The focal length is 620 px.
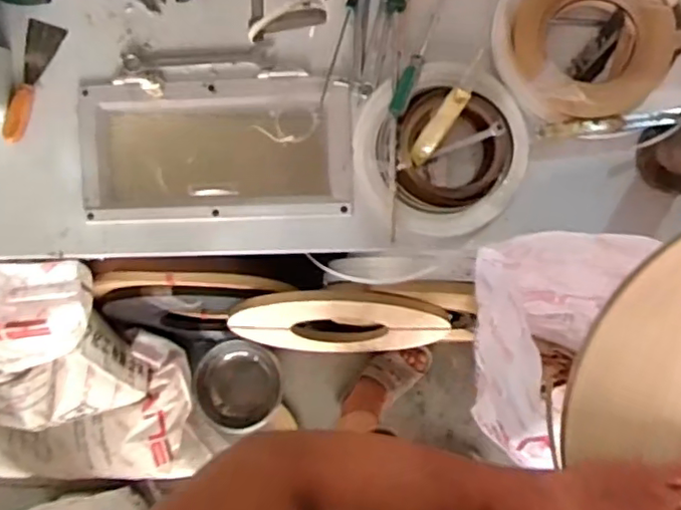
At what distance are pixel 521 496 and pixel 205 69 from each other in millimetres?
672

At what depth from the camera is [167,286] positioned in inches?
41.98

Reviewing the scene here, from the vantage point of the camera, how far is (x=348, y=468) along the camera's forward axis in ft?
1.47

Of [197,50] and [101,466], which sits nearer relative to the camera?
[197,50]

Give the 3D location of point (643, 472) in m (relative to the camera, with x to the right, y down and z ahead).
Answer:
(0.240, 0.172, 0.490)

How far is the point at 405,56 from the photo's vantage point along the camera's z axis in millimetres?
814

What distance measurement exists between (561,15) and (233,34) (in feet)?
1.46

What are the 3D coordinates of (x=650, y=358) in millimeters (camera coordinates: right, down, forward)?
(258, 86, 515)

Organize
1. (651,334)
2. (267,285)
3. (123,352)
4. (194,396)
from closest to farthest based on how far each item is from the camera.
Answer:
1. (651,334)
2. (267,285)
3. (123,352)
4. (194,396)

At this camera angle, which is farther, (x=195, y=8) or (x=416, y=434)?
(x=416, y=434)

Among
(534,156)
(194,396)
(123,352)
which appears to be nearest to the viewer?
(534,156)

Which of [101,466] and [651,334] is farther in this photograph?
[101,466]

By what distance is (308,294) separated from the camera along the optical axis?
3.791ft

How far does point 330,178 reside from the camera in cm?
85.3

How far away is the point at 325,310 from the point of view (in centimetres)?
120.9

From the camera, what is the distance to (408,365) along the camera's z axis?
142.0 centimetres

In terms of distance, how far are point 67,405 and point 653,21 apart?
116.9 centimetres

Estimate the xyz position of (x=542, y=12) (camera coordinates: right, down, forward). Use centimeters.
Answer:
(26.0, -31.1, 79.4)

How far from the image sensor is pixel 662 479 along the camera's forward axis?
0.49 metres

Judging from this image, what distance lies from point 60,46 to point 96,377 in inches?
24.33

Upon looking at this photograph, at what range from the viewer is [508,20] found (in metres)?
0.80

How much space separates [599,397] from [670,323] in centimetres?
8.4

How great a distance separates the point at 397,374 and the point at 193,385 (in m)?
0.47
